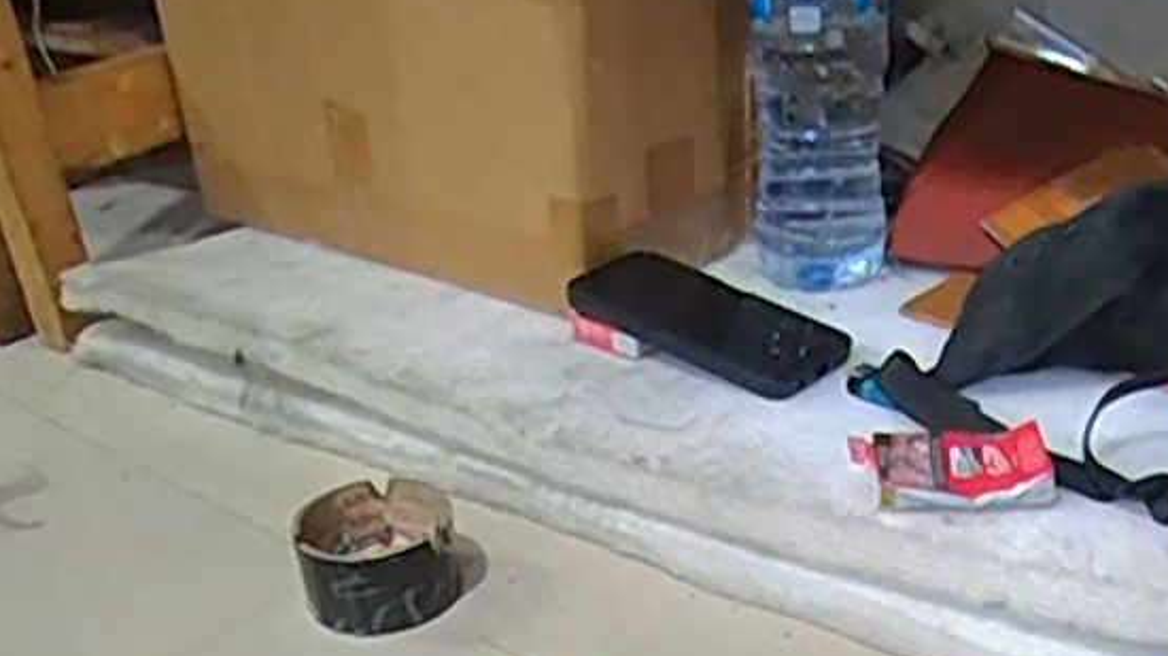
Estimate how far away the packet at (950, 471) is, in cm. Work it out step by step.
Edges: (853, 466), (1048, 450)
True span ~ 9.6 cm
Apparent span = sqrt((1048 - 853)**2 + (466 - 450)**2) = 196 px
Focal length ~ 1350 px
Distance = focal length * true span / apparent span = 1350 * 9.6 / 196 = 66.1 cm
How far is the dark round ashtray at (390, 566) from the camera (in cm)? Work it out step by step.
Edges: (296, 556), (464, 556)
True span ~ 9.0 cm
Apparent span = 464 - 296 = 168 px
Distance = focal length * true span / apparent span = 1350 * 9.0 / 168 = 72.3 cm
